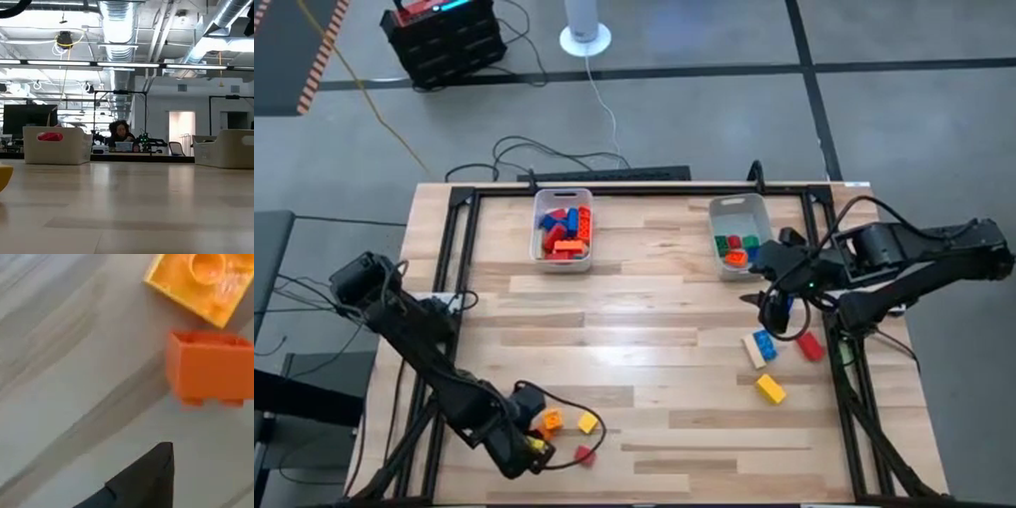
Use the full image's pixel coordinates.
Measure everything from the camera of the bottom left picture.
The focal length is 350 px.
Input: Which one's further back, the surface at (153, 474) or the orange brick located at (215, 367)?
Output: orange brick located at (215, 367)
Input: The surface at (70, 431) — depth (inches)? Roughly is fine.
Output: 6
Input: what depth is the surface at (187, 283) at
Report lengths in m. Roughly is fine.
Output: 0.12
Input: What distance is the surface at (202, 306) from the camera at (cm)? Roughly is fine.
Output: 12
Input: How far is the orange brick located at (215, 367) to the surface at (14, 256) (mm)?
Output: 82
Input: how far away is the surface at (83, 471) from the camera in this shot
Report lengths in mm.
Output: 162
